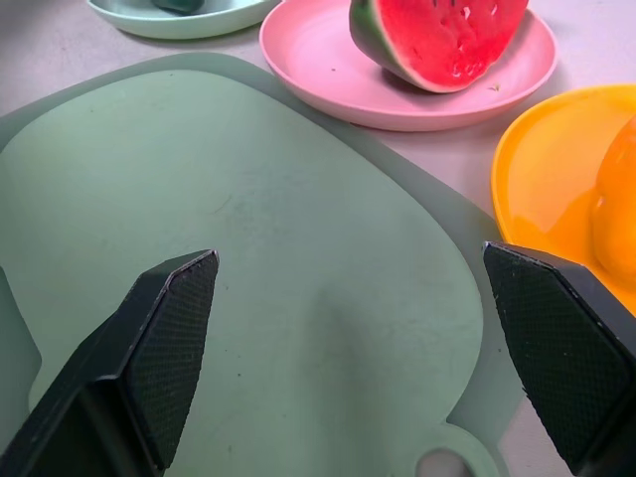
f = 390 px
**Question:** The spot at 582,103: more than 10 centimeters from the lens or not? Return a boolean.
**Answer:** True

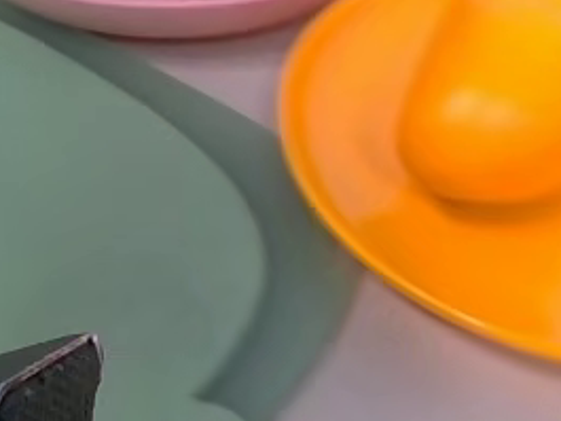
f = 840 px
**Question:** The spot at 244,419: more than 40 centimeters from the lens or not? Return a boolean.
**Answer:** False

